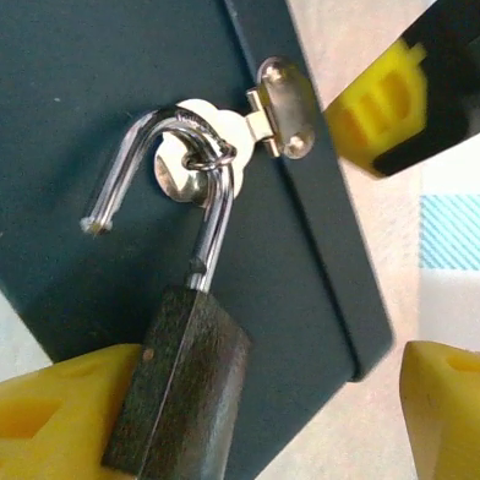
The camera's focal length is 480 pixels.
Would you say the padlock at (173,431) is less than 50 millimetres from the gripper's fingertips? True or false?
True
